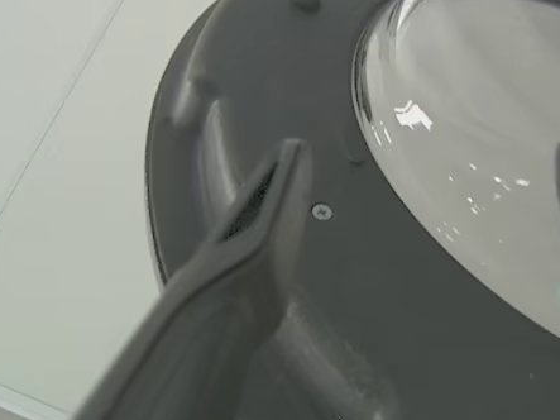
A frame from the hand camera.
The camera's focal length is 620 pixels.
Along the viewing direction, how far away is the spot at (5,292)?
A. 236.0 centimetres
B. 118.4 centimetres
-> B. 118.4 centimetres
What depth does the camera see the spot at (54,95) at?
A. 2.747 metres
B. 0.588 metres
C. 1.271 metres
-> C. 1.271 metres
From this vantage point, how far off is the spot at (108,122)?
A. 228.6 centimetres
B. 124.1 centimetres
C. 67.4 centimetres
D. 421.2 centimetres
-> B. 124.1 centimetres
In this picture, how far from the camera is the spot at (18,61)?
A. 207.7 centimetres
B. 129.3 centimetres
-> B. 129.3 centimetres
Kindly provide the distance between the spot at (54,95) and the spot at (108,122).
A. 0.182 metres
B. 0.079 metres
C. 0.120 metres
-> C. 0.120 metres
